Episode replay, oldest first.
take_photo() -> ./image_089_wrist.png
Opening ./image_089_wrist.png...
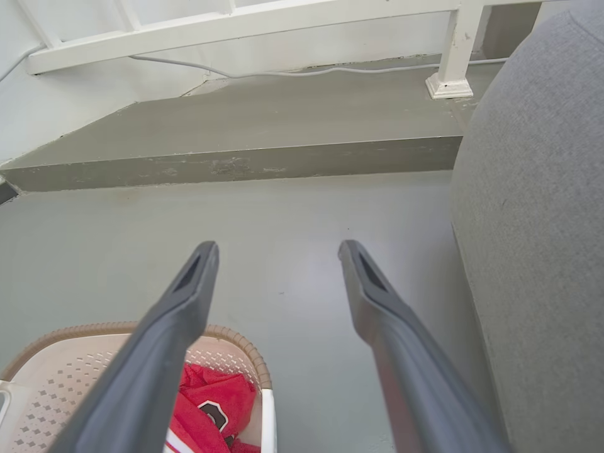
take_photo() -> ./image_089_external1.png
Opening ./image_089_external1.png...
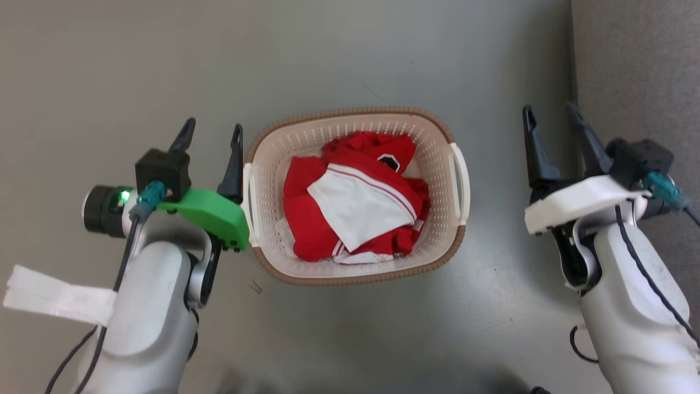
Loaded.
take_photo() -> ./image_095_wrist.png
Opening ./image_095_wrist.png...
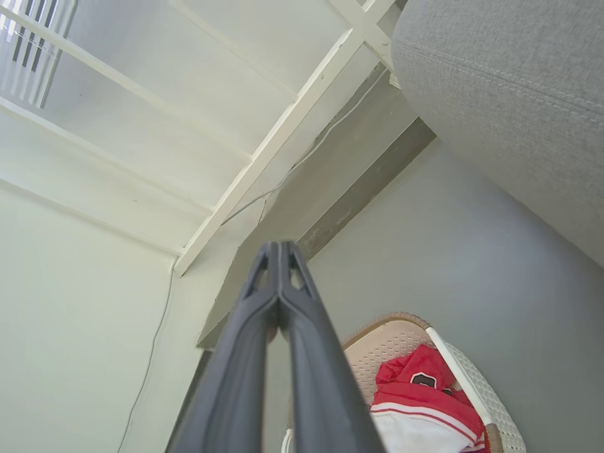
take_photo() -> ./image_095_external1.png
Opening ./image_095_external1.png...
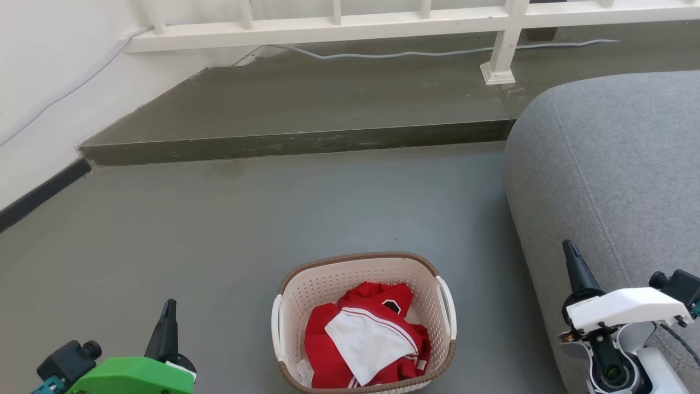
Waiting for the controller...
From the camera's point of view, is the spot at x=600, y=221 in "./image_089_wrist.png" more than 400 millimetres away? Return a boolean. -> False
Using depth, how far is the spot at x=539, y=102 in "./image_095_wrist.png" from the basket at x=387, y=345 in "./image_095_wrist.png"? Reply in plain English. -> Taking depth into account, the spot at x=539, y=102 in "./image_095_wrist.png" and the basket at x=387, y=345 in "./image_095_wrist.png" are 354 millimetres apart.
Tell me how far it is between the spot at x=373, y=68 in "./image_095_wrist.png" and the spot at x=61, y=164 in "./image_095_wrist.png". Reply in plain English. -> The distance separating the spot at x=373, y=68 in "./image_095_wrist.png" and the spot at x=61, y=164 in "./image_095_wrist.png" is roughly 917 millimetres.
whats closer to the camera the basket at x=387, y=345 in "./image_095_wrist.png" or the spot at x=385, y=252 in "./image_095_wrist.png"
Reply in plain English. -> Between the basket at x=387, y=345 in "./image_095_wrist.png" and the spot at x=385, y=252 in "./image_095_wrist.png", the one more in the foreground is the basket at x=387, y=345 in "./image_095_wrist.png".
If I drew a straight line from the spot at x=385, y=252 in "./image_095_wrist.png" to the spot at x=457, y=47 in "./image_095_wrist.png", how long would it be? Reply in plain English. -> The distance from the spot at x=385, y=252 in "./image_095_wrist.png" to the spot at x=457, y=47 in "./image_095_wrist.png" is 434 millimetres.
